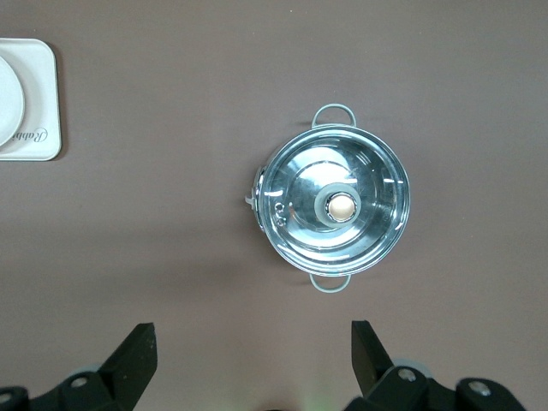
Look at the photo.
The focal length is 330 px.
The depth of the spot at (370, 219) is 59.1cm.
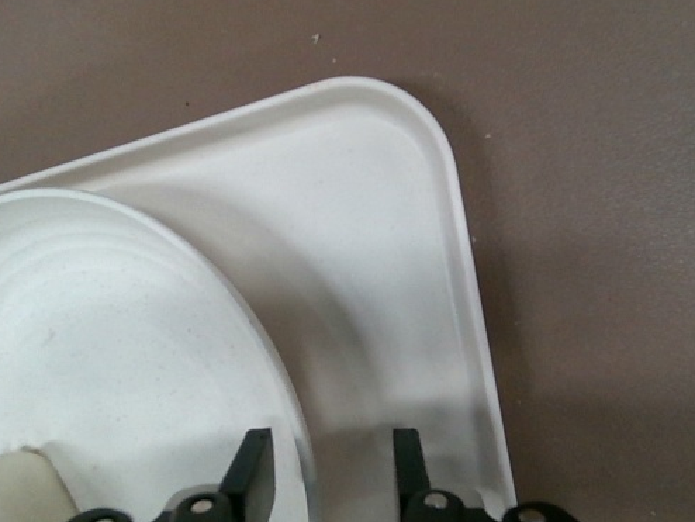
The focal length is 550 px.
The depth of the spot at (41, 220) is 19.5cm.
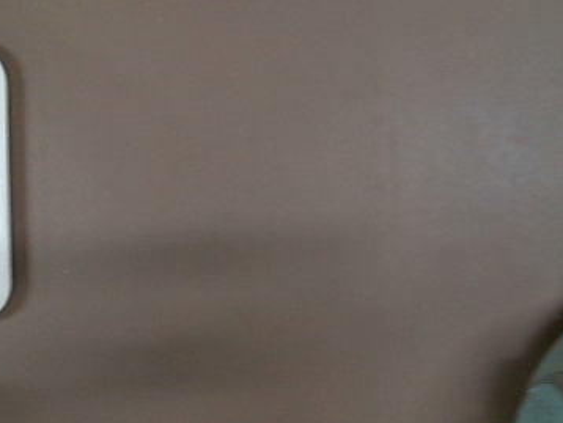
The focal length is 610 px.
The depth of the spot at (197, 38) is 45.0cm.
